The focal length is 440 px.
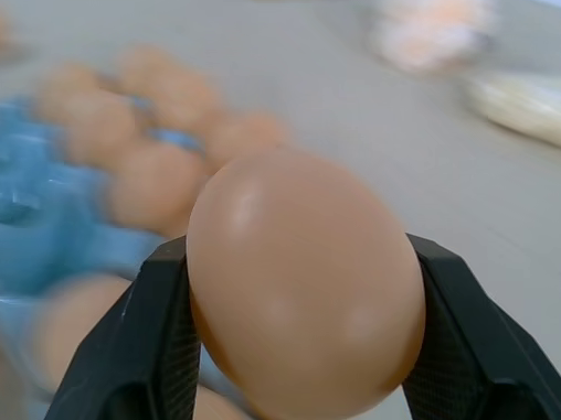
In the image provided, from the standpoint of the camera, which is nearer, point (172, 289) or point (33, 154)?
point (172, 289)

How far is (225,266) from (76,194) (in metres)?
0.15

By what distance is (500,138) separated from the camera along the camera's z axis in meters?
0.31

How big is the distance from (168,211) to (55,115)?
0.327 ft

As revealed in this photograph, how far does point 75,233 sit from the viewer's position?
0.603ft

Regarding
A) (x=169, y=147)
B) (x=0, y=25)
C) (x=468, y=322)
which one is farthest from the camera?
(x=0, y=25)

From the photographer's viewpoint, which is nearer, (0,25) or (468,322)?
(468,322)

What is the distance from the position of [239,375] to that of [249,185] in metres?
0.03

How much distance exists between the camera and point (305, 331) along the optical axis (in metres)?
0.07

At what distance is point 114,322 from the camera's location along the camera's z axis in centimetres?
6.4

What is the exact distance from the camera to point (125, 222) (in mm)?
186

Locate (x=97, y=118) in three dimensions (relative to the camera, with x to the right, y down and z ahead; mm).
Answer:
(-92, -46, 215)

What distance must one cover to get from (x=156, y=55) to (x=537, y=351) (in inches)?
10.41

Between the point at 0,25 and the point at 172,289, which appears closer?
the point at 172,289

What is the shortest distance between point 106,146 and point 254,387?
0.561 feet

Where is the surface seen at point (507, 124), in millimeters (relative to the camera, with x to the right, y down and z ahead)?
(165, -63, 320)

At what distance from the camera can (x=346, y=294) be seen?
0.07 m

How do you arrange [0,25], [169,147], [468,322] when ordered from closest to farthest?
1. [468,322]
2. [169,147]
3. [0,25]

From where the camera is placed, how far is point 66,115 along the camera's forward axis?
227 mm

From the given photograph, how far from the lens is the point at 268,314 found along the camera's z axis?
0.222ft

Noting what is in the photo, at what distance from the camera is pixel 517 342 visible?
64 mm

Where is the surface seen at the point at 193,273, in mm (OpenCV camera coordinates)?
(-15, 11, 75)

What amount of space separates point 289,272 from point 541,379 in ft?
0.13
